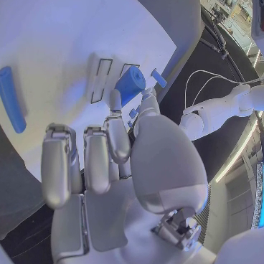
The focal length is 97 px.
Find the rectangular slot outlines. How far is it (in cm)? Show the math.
Location: (102, 76)
Edges: (93, 102), (106, 59)
Span in the image = √((106 − 93)² + (102 − 59)²) = 45 px
Actual span ≈ 5.5 cm
Distance = focal length × actual span ÷ span in the image = 97 × 5.5 ÷ 45 = 11.9 cm
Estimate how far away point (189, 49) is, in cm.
42.7
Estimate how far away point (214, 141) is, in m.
0.764
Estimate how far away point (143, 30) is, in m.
0.129
